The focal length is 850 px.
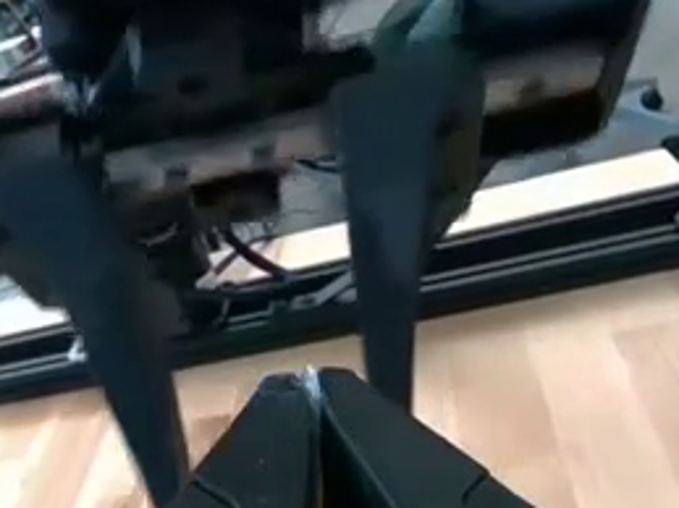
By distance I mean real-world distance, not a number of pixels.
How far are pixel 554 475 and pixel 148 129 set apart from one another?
30.1 centimetres

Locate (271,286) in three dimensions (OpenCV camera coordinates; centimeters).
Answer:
(-5.0, 2.3, 60.1)

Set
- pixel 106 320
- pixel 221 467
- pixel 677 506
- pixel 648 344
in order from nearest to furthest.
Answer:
1. pixel 221 467
2. pixel 106 320
3. pixel 677 506
4. pixel 648 344

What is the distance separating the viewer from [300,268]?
0.619 metres

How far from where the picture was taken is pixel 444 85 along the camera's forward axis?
0.561ft

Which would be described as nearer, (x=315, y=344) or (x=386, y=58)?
(x=386, y=58)

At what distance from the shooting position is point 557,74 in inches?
7.28

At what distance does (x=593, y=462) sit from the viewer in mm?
413

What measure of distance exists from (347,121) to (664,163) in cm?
52.8

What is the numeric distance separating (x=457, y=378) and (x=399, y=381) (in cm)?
34.5

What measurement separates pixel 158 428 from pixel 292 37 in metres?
0.085

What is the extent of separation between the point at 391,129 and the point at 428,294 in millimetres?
393

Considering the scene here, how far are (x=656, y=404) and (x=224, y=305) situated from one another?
0.292m

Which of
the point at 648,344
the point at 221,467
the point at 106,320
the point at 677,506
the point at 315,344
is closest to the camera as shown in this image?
the point at 221,467

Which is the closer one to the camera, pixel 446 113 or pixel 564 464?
pixel 446 113

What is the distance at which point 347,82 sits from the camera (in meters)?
0.174

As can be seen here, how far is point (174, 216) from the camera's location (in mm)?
195

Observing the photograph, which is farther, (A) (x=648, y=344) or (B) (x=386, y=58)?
(A) (x=648, y=344)

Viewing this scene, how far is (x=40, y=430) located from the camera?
558 mm

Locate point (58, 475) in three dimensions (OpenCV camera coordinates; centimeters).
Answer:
(-17.4, 13.7, 50.6)

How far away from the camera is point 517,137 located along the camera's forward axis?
201mm

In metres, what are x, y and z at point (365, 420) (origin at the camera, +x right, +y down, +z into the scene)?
(0.002, 0.017, 0.088)

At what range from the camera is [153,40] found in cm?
17.6
